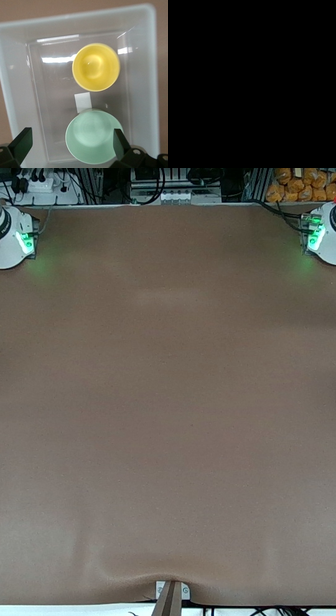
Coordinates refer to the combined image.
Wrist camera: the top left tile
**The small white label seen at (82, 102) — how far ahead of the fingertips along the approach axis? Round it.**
16 centimeters

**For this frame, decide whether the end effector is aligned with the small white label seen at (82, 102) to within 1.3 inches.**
yes

